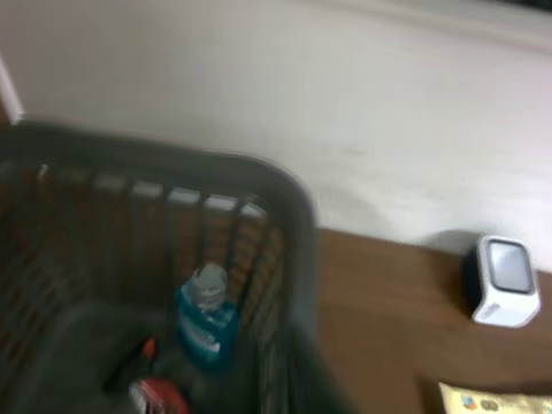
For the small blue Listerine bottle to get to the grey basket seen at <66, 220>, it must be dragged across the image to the left.
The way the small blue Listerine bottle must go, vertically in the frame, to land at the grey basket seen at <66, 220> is up.
